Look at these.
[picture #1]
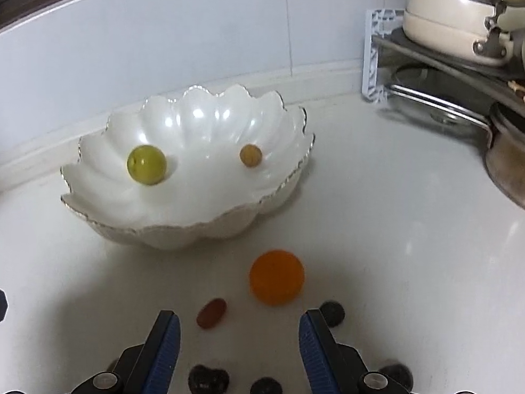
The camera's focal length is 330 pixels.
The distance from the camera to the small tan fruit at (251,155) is three hundred eighty-three millimetres.
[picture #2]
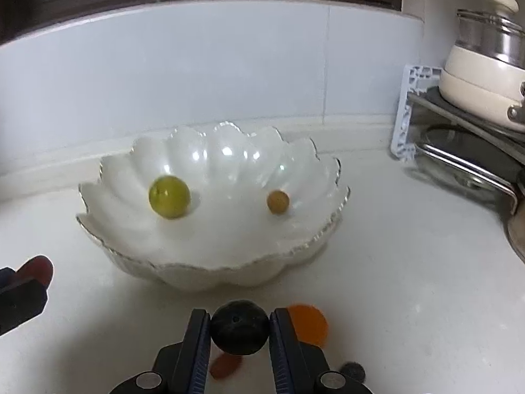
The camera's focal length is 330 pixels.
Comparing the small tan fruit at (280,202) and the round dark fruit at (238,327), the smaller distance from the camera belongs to the round dark fruit.
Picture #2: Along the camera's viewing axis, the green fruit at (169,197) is three hundred fifty-eight millimetres out.
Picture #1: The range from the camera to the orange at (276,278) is two hundred fifty-six millimetres.
